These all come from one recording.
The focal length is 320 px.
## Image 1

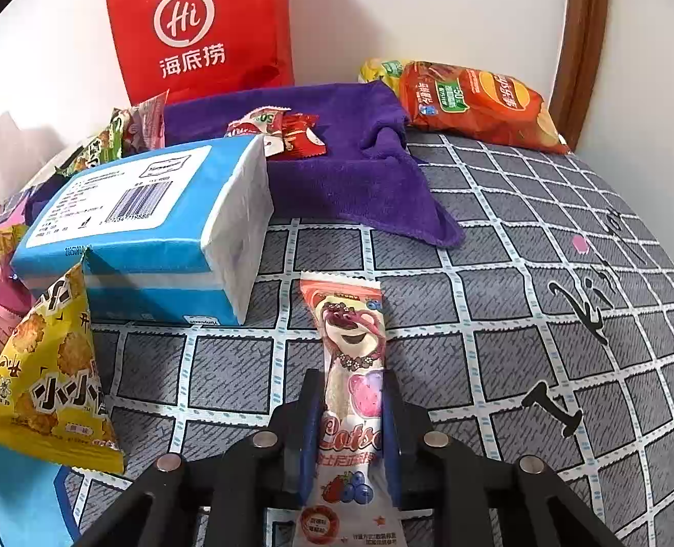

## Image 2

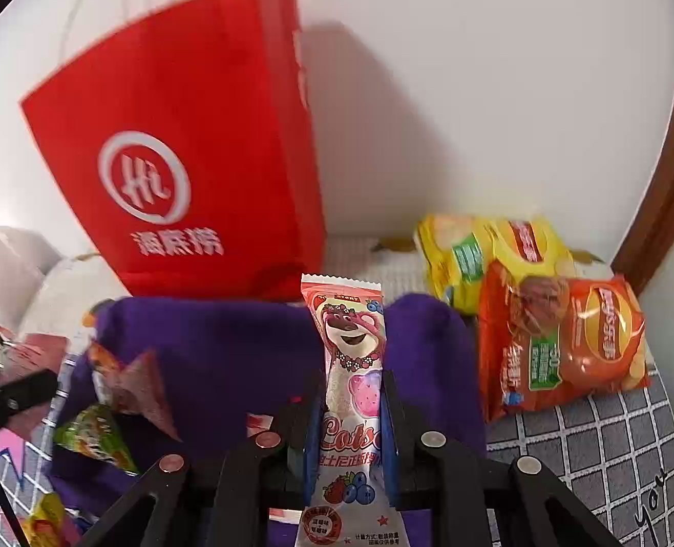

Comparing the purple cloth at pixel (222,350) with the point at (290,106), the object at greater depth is the purple cloth at pixel (222,350).
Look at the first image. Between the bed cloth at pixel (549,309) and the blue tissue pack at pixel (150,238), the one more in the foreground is the blue tissue pack.
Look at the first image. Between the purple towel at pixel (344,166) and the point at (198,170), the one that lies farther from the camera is the purple towel at pixel (344,166).
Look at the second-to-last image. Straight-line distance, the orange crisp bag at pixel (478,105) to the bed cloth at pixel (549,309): 23.5 cm.
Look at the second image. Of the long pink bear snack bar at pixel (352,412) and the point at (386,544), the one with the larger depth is the long pink bear snack bar at pixel (352,412).
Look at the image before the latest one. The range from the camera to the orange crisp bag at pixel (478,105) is 26.8 cm.
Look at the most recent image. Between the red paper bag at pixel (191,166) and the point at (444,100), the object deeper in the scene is the point at (444,100).
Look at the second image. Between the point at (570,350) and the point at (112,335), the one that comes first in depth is the point at (570,350).
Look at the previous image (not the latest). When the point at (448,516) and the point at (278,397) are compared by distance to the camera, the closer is the point at (448,516).
